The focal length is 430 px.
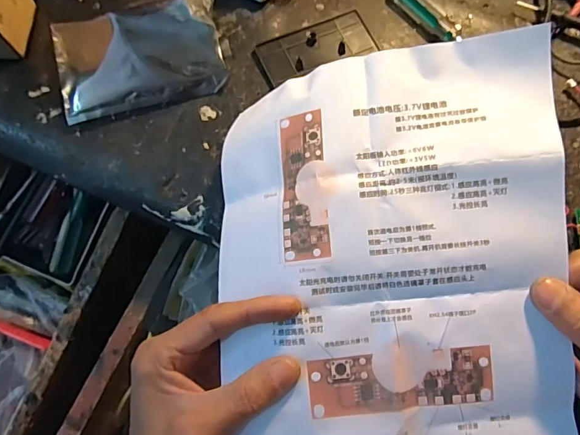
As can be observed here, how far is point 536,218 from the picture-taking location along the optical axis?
0.228 meters

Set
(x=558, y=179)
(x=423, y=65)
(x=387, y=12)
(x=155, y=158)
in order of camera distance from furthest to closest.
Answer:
(x=387, y=12) > (x=155, y=158) > (x=423, y=65) > (x=558, y=179)

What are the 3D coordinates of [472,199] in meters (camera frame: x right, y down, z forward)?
(0.105, -0.010, 0.234)

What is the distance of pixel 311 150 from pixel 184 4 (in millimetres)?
191

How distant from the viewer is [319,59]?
1.144ft

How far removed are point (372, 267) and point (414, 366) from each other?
62mm

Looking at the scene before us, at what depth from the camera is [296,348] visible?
24.3 centimetres

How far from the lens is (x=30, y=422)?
38.6 centimetres

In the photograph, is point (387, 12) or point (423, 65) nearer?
point (423, 65)

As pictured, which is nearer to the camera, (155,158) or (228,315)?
(228,315)

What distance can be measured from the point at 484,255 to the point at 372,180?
0.077 m

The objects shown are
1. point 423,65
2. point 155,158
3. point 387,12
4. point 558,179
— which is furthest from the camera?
point 387,12

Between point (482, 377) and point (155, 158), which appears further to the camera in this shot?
point (155, 158)

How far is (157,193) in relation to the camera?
327 mm

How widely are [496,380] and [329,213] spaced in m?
0.136

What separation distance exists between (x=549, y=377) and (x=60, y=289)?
42.5 centimetres

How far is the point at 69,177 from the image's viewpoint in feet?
1.121

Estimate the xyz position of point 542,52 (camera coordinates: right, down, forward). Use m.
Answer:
(0.143, -0.092, 0.231)

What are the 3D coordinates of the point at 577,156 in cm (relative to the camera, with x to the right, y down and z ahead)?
(22.5, -4.7, 31.4)

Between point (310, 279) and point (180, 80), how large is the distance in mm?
197

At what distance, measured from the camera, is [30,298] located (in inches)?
16.72

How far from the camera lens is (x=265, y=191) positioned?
0.887 feet

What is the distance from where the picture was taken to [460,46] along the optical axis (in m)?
0.245
